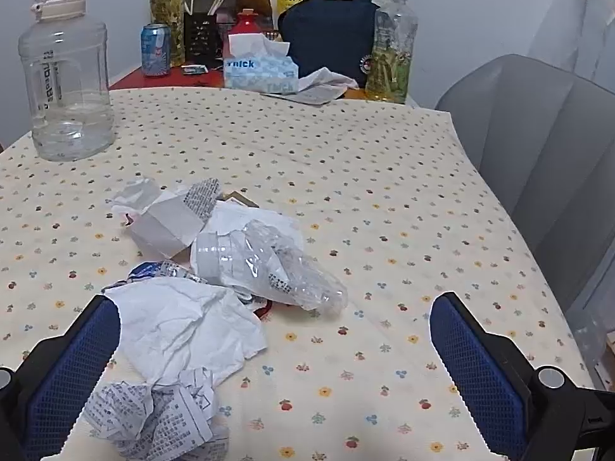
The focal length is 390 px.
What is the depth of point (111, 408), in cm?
15.6
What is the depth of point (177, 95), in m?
0.686
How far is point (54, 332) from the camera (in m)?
0.236
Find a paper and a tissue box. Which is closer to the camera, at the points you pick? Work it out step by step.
Paper: pixel (164, 439), depth ≈ 14.5 cm
Tissue box: pixel (242, 73), depth ≈ 69.3 cm
Compare the depths: 14.5 < 69.3
Answer: paper
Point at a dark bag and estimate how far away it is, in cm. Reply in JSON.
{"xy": [330, 33], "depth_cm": 76.4}
